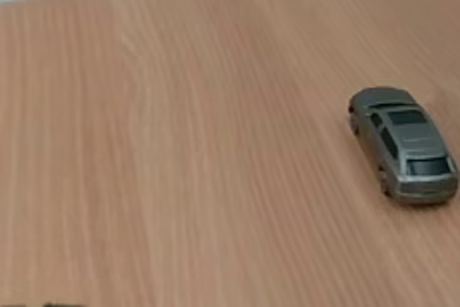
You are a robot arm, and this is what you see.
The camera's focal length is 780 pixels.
- What's the grasp width for the small grey toy car at [393, 128]?
- ~2.7 cm.
